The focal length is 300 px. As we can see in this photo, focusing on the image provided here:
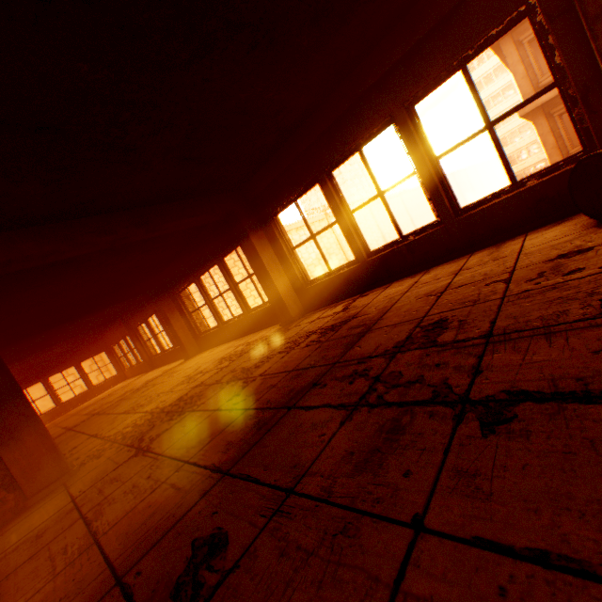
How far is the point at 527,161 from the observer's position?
44844 mm

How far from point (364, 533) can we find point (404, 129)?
164 inches

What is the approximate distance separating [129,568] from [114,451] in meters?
2.39

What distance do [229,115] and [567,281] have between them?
11.2 ft

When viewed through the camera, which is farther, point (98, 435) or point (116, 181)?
point (98, 435)

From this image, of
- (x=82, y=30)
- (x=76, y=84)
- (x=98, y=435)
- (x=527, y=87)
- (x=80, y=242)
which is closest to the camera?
(x=82, y=30)

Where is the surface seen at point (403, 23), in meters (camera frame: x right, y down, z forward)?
(1.11, -3.00, 3.25)

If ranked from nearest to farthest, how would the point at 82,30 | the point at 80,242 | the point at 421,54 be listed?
the point at 82,30, the point at 421,54, the point at 80,242

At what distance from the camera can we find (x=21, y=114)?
211cm

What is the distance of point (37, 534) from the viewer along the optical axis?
210cm

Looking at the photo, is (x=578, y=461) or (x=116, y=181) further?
(x=116, y=181)

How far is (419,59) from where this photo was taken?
3.39 meters

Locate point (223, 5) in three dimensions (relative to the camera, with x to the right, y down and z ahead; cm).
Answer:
(-54, -206, 209)

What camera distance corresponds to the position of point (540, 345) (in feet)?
4.28

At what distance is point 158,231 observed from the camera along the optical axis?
464 centimetres

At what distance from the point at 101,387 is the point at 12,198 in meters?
16.0

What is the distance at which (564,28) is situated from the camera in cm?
268

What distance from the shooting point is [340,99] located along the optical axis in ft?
13.0

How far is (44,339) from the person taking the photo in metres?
9.50

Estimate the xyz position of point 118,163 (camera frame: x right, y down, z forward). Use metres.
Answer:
(-1.91, -1.44, 3.14)

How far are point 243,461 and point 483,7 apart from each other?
4472mm

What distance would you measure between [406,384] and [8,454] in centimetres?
372

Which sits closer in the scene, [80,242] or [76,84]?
[76,84]
